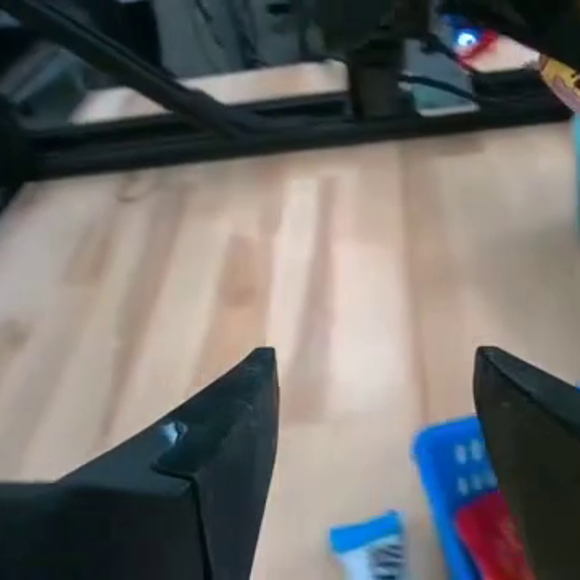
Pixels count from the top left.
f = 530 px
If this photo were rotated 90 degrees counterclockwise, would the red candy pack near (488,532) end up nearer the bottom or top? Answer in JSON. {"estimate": "top"}
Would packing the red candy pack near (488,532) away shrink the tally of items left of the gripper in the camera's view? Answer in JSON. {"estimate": "no"}
